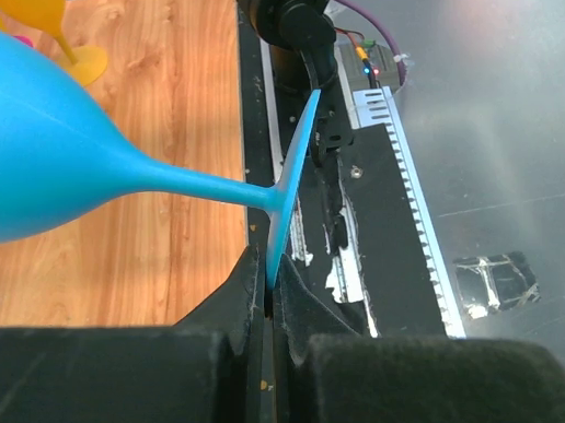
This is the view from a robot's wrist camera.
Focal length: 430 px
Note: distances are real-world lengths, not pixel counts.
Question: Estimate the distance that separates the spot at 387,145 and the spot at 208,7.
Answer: It's about 312 millimeters.

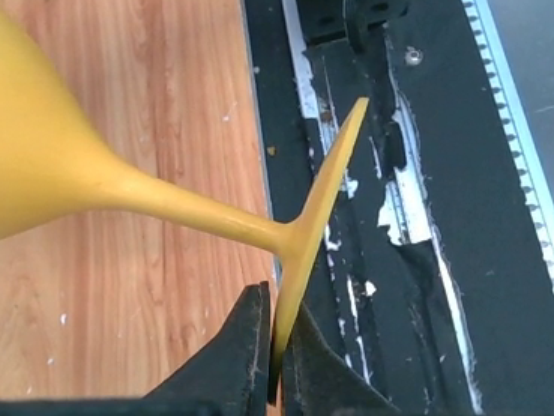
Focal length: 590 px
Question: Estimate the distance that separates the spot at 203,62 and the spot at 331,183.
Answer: It's about 293 millimeters.

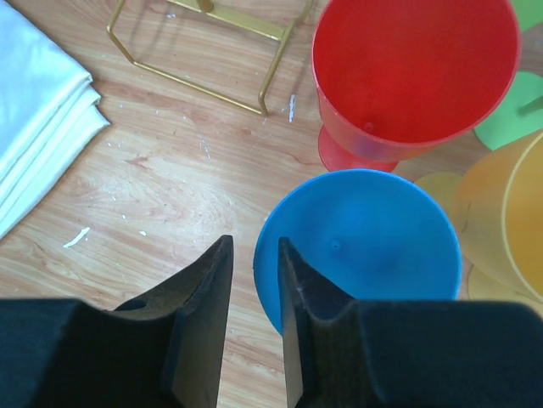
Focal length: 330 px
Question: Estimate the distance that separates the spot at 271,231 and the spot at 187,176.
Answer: It's about 189 millimeters.

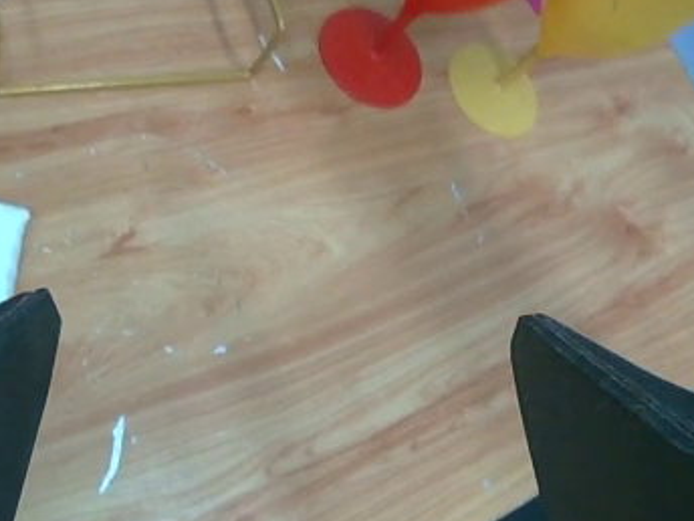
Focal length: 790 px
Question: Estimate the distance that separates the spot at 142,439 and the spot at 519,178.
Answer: It's about 302 millimeters.

